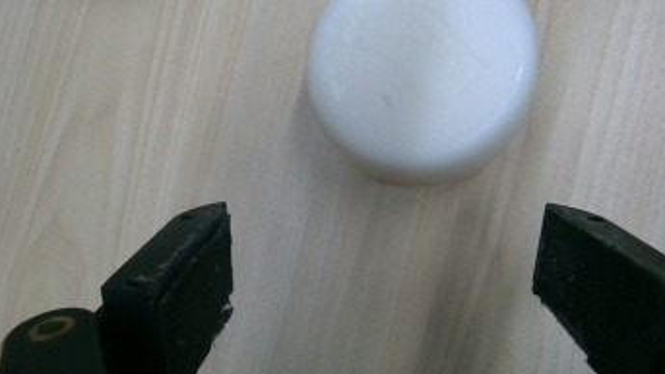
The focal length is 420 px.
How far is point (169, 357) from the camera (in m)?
0.068
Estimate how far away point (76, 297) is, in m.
0.174
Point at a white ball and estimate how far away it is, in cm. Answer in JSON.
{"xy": [423, 55], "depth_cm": 11.2}
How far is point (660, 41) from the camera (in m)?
0.134
